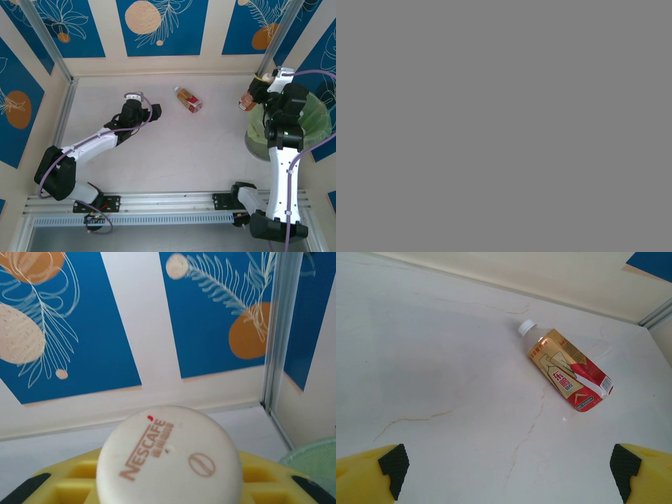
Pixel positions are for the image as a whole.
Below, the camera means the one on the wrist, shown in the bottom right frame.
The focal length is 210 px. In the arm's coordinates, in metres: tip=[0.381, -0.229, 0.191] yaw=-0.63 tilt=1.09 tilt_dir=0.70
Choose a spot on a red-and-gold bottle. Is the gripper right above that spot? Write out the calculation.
Red-and-gold bottle: at (567, 370)
Going straight down, the gripper lands at: (442, 490)
Error right in the picture: about 0.157 m
Error up in the picture: about 0.168 m
Picture right, in the arm's axes = (cos(yaw), sin(yaw)) = (cos(-0.63), sin(-0.63)) = (0.808, -0.589)
Picture up, in the arm's axes = (-sin(yaw), cos(yaw)) = (0.589, 0.808)
Move = error right * picture right + error up * picture up = 0.157 * (0.808, -0.589) + 0.168 * (0.589, 0.808) = (0.226, 0.043) m
Goal = tip + move = (0.381, -0.229) + (0.226, 0.043) = (0.607, -0.186) m
Distance to move = sqrt(0.226^2 + 0.043^2) = 0.230 m
Lined up (within 0.02 m)? 0.230 >= 0.02, so no
